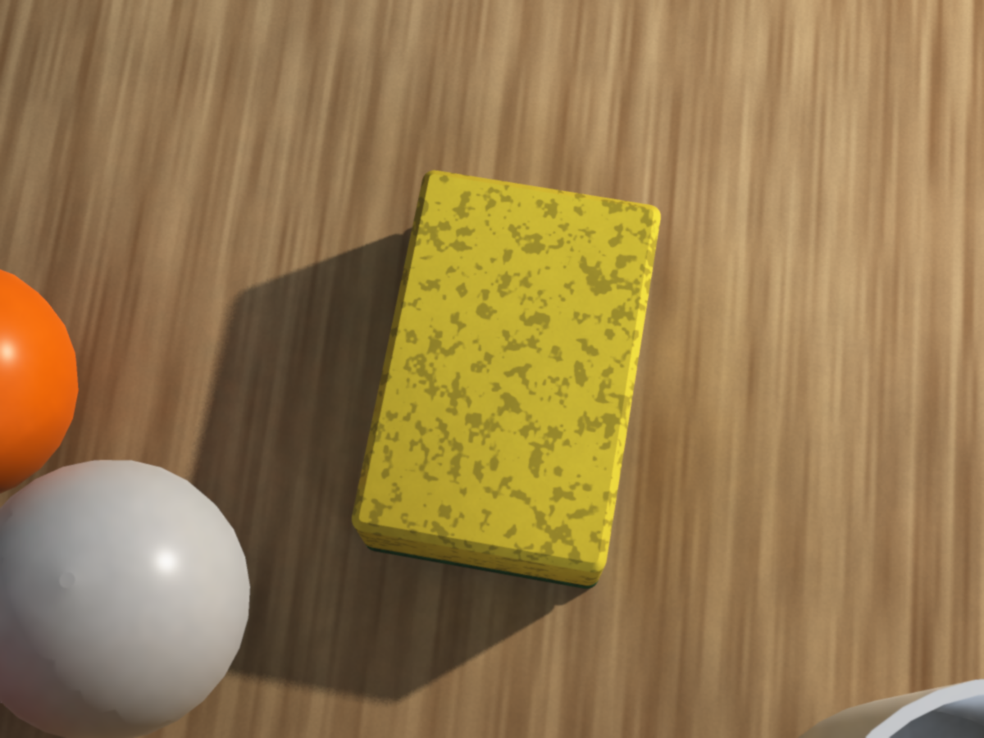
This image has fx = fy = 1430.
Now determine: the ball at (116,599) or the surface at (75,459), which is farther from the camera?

surface at (75,459)

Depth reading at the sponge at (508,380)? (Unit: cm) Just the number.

35.5

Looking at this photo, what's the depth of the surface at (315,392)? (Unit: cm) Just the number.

39.1

